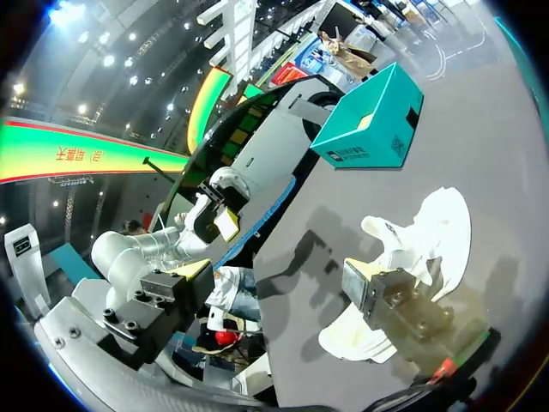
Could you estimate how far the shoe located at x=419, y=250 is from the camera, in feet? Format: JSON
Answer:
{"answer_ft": 0.5}
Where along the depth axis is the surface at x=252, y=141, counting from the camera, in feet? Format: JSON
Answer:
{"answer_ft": 8.1}
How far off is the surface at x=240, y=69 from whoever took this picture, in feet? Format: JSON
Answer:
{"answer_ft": 17.9}
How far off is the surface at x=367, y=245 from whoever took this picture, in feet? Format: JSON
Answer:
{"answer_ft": 1.2}
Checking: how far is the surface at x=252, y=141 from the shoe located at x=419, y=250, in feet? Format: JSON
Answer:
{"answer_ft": 8.3}
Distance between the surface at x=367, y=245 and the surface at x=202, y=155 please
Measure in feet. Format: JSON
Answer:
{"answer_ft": 8.2}
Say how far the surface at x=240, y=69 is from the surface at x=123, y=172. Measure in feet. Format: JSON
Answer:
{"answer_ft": 18.7}
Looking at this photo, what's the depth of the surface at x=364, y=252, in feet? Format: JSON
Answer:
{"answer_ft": 1.1}
